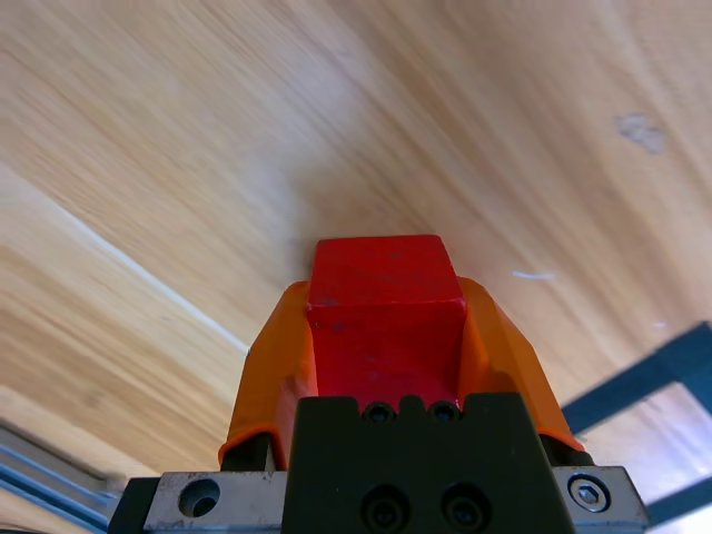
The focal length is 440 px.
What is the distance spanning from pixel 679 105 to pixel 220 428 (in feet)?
0.662

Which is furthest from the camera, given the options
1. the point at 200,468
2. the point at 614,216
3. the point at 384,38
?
the point at 200,468

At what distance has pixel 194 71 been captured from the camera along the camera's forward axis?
12.3cm

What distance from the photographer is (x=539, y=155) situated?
0.130m

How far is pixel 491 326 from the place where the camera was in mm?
107

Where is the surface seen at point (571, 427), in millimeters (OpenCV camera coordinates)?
(91, 66, 183)

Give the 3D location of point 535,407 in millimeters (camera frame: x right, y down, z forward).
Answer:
(35, 27, 86)

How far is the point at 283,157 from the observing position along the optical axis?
0.438ft

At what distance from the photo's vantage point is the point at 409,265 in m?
0.125

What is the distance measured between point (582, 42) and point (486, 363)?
0.090 m

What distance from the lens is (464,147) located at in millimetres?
130

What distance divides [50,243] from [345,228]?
0.336 feet

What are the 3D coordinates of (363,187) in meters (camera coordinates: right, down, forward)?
(0.003, -0.026, 0.137)

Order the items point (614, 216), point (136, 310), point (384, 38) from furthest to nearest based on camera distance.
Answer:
1. point (136, 310)
2. point (614, 216)
3. point (384, 38)

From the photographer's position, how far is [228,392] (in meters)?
0.180

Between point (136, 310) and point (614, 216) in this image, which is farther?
point (136, 310)

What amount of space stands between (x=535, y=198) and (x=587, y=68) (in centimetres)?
3.8

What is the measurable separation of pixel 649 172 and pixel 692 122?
1.7 cm

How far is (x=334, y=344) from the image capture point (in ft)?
0.378

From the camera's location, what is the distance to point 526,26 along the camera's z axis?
0.376 ft

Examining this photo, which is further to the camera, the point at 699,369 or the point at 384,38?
the point at 699,369

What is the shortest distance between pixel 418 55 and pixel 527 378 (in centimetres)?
8.8
